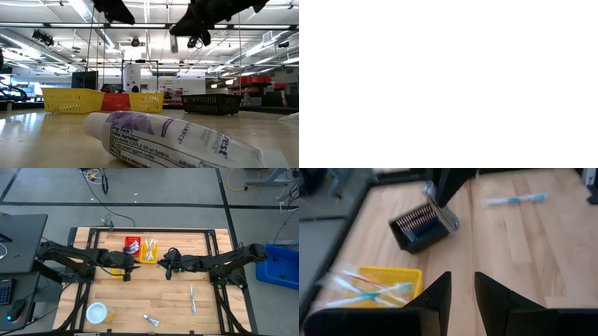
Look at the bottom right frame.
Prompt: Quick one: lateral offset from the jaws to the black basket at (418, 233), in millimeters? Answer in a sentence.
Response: Taken left-right from the claw, the black basket at (418, 233) is located 99 mm left.

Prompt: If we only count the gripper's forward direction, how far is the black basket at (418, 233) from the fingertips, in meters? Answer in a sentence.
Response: Looking down the gripper's axis, the fingertips are behind the black basket at (418, 233) by 0.318 m.

